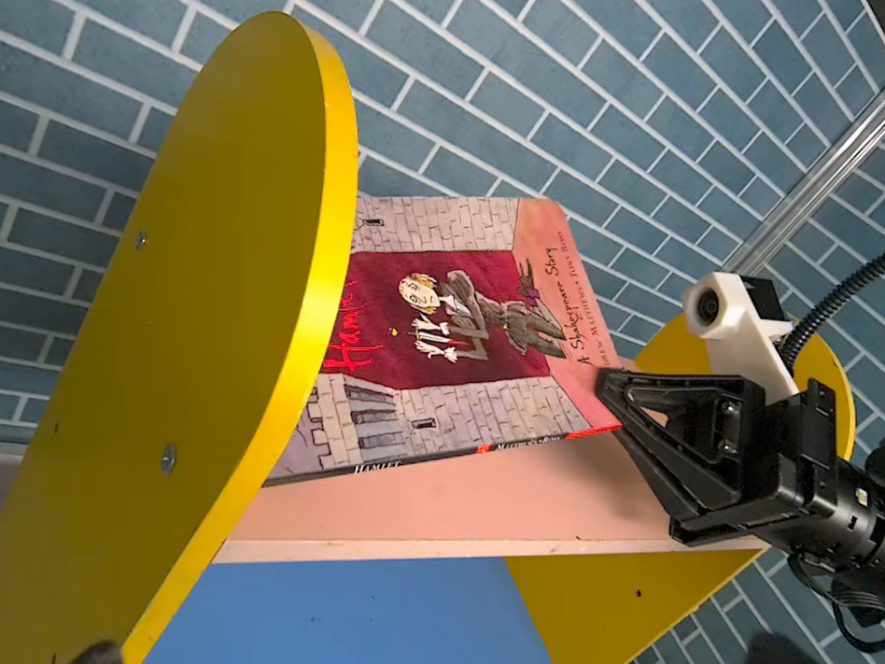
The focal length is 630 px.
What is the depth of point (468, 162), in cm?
66.8
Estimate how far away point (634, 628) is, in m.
0.600
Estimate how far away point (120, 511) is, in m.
0.262
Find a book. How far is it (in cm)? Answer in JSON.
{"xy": [471, 352], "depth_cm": 29.4}
